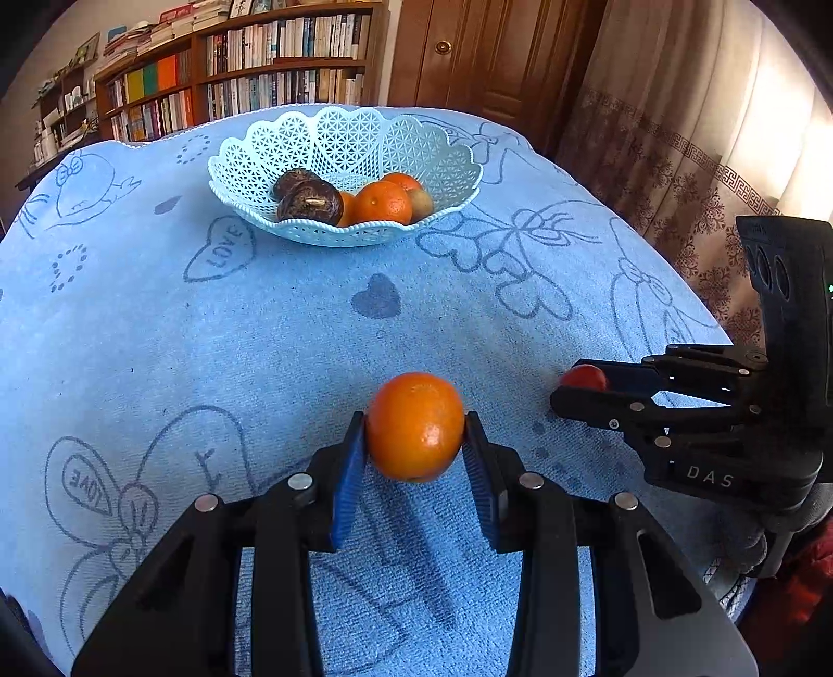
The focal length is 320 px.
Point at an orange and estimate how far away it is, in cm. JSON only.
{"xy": [415, 422], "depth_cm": 10.3}
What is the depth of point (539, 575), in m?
0.046
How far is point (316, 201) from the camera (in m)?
0.170
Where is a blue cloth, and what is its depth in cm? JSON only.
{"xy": [183, 351], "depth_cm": 14.6}
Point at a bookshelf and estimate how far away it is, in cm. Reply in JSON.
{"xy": [287, 83], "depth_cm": 93.1}
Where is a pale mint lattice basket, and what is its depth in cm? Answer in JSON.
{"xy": [351, 149], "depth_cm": 28.4}
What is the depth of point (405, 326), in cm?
18.4
